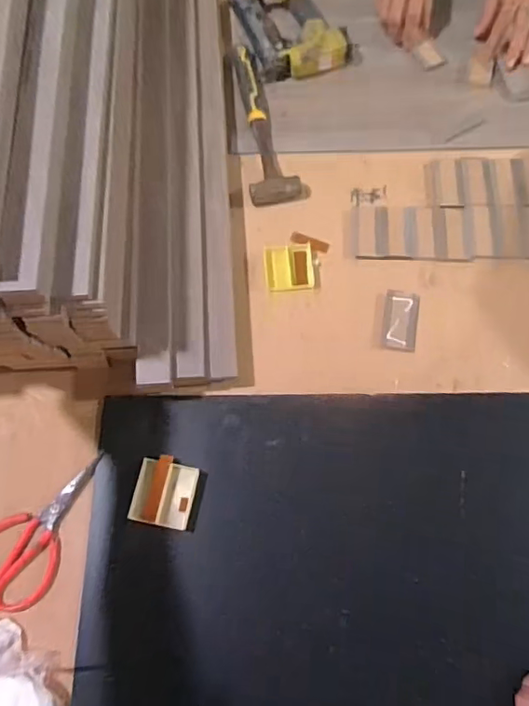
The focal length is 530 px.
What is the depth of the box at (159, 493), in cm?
61.8
